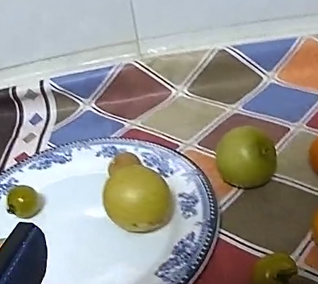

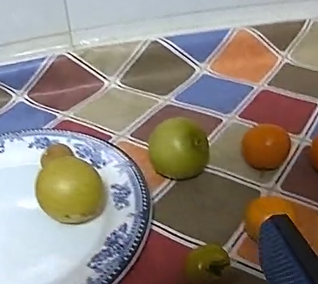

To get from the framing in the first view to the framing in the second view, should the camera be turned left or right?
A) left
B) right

B

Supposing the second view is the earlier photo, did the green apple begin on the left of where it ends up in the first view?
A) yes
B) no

A

